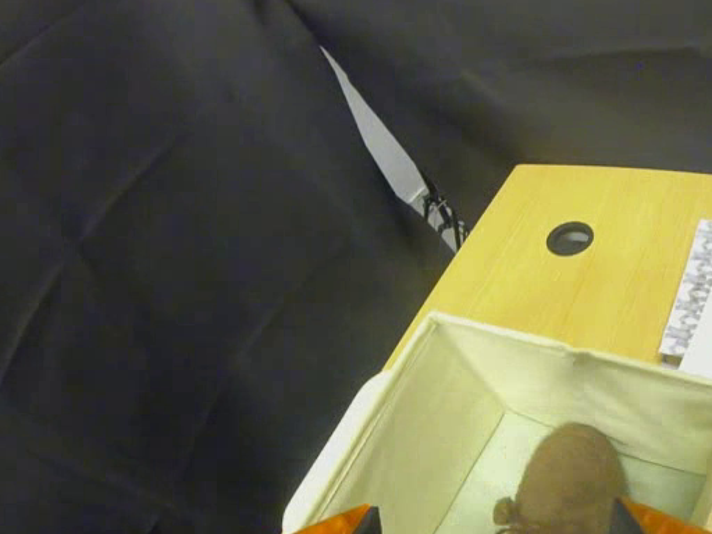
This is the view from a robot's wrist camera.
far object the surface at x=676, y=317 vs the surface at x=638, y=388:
The surface at x=676, y=317
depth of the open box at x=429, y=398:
29 cm
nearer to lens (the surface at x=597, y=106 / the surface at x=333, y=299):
The surface at x=597, y=106
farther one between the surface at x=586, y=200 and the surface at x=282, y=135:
The surface at x=282, y=135
